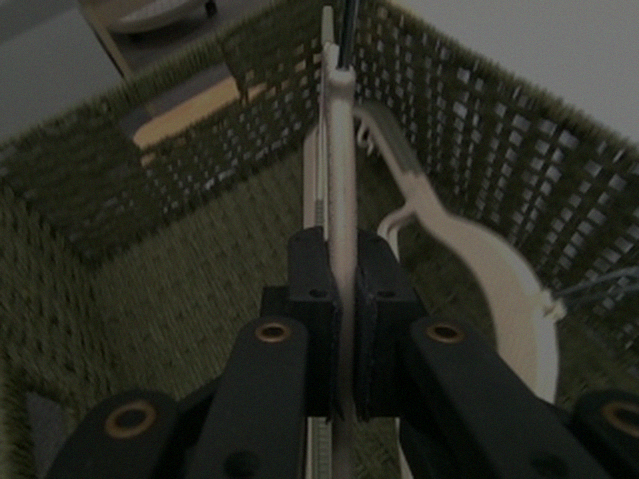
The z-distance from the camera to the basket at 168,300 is 301 millimetres.
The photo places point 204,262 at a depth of 313 millimetres.
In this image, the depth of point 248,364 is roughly 64 millimetres.
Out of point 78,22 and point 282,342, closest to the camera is point 282,342.
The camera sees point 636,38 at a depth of 371 millimetres.
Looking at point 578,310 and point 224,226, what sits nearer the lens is point 578,310.
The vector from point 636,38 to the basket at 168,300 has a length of 426 millimetres.
